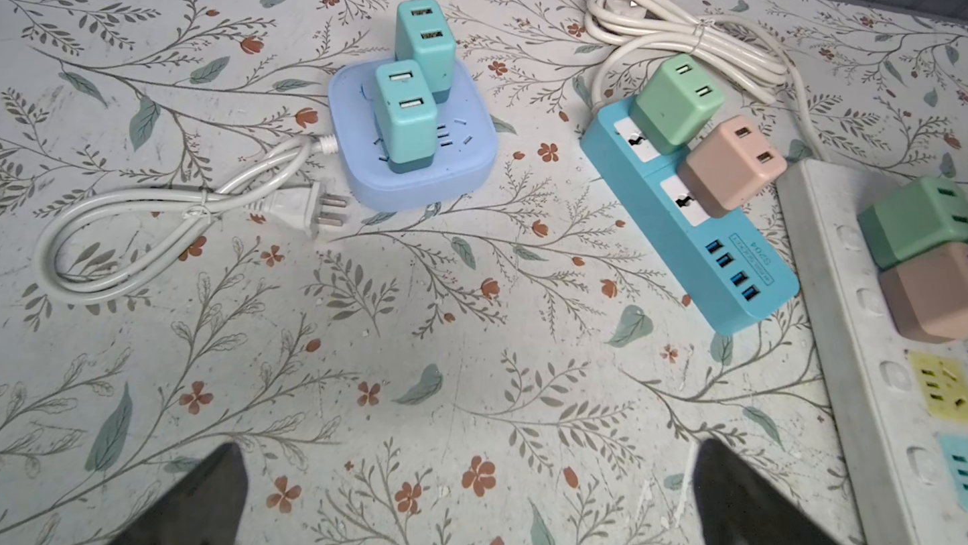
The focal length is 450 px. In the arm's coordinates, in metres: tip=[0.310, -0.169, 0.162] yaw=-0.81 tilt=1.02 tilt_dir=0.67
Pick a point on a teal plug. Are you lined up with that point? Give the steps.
Teal plug: pixel (403, 98)
Going straight down, the gripper lands at: (415, 490)
Offset right in the picture: about -0.020 m
Offset up in the picture: about 0.163 m
Picture right, in the arm's axes = (cos(yaw), sin(yaw)) = (cos(-0.81), sin(-0.81)) = (0.689, -0.724)
Picture up, in the arm's axes = (-sin(yaw), cos(yaw)) = (0.724, 0.689)
Move = offset right * picture right + offset up * picture up = -0.020 * (0.689, -0.724) + 0.163 * (0.724, 0.689) = (0.104, 0.127) m
Goal = tip + move = (0.310, -0.169) + (0.104, 0.127) = (0.414, -0.042) m
Distance to move = sqrt(0.104^2 + 0.127^2) = 0.164 m
Lined up (within 0.02 m)? 0.164 >= 0.02, so no
